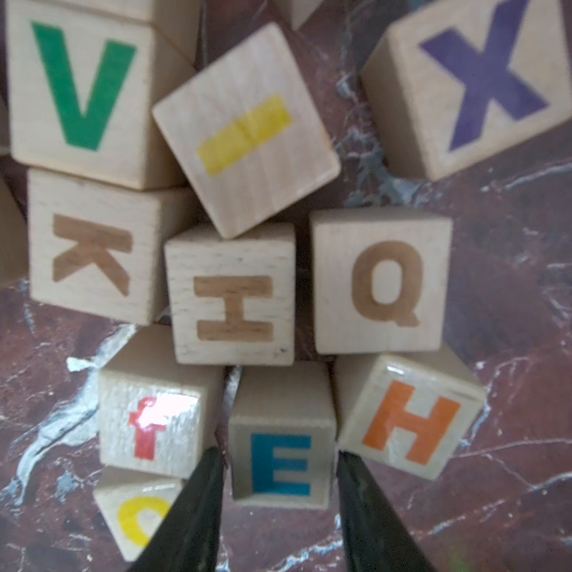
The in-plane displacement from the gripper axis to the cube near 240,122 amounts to 0.3 inches to the left and 3.4 inches up.
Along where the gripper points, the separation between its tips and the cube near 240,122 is 0.4 inches.
